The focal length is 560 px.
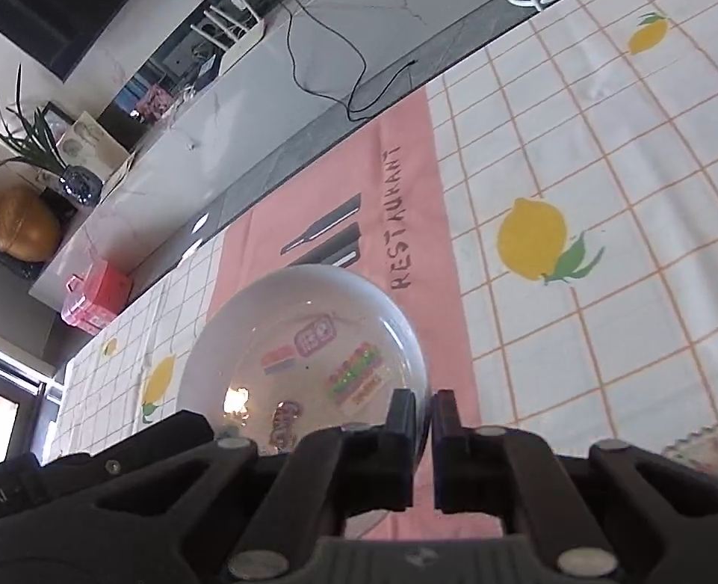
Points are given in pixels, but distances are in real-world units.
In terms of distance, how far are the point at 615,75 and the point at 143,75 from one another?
1.816 m

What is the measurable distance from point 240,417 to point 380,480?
0.093 metres

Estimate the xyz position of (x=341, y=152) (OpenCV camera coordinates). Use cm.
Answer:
(-1.8, -13.6, 54.2)

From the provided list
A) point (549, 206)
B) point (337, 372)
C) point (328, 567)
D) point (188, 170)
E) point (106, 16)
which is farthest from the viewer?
point (188, 170)

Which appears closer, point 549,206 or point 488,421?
point 488,421

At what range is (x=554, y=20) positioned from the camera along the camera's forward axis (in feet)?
1.362

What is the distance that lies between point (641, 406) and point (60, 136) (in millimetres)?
2180

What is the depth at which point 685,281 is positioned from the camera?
24.0 cm

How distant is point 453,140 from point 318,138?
1.165m

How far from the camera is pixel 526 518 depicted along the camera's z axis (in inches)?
2.62

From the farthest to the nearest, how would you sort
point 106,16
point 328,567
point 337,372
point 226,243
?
point 106,16, point 226,243, point 337,372, point 328,567

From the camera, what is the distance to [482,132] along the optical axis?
0.405 m

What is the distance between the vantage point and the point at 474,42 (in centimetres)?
124.9

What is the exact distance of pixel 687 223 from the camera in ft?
0.827

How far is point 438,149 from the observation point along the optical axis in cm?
43.1

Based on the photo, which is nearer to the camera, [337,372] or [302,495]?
[302,495]

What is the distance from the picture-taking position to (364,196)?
0.471 m

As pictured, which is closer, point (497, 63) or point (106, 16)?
point (497, 63)

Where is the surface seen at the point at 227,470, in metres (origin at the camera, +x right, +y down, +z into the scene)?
(-0.021, 0.028, 0.083)

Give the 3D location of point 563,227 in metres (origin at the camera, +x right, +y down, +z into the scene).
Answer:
(0.119, -0.037, 0.310)

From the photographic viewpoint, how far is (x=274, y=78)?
1.510m

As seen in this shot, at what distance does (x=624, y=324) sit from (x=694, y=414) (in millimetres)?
62

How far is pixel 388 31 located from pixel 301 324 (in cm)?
139.8
